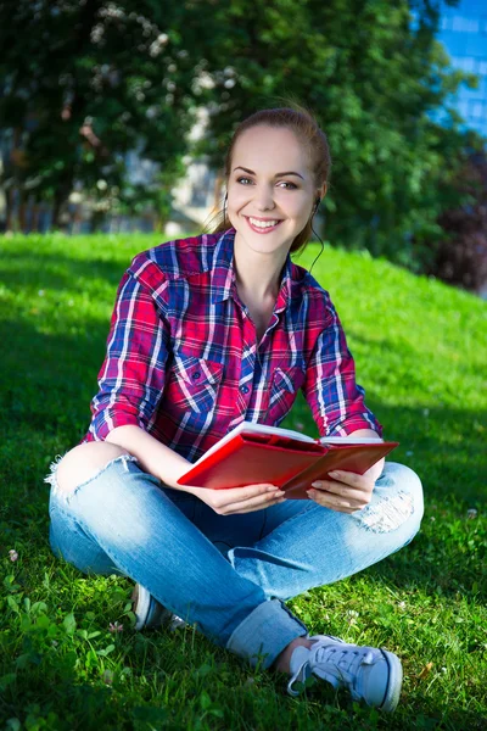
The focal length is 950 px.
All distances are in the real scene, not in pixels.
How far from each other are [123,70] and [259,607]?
63.0 ft

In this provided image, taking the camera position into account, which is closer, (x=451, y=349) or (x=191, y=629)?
(x=191, y=629)

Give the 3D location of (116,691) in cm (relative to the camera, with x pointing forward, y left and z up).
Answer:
(219, 29, -75)

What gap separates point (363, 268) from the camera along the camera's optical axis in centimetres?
1182

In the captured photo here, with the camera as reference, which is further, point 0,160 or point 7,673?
point 0,160

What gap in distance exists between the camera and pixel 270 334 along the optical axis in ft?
10.1

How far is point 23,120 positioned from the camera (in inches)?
823

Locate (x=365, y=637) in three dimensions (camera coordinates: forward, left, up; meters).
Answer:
(2.79, -0.36, -0.80)

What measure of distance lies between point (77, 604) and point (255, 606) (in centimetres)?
57

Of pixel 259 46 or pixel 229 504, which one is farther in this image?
pixel 259 46

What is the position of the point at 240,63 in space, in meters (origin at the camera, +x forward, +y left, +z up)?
(22.50, 0.07, 7.12)

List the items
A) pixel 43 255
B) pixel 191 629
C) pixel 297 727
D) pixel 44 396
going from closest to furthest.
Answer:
pixel 297 727
pixel 191 629
pixel 44 396
pixel 43 255

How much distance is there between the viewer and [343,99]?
2289 centimetres

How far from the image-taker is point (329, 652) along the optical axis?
234cm

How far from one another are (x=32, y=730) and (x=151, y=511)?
27.1 inches

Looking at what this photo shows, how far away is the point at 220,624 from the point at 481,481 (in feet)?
9.48

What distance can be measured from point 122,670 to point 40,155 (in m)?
18.9

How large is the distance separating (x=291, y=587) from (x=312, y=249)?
961 cm

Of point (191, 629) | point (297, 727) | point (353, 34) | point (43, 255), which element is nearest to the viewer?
point (297, 727)

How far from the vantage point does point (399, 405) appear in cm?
693

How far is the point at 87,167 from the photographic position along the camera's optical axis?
2019 cm

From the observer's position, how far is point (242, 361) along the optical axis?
9.86 ft

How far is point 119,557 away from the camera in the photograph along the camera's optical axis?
252 cm
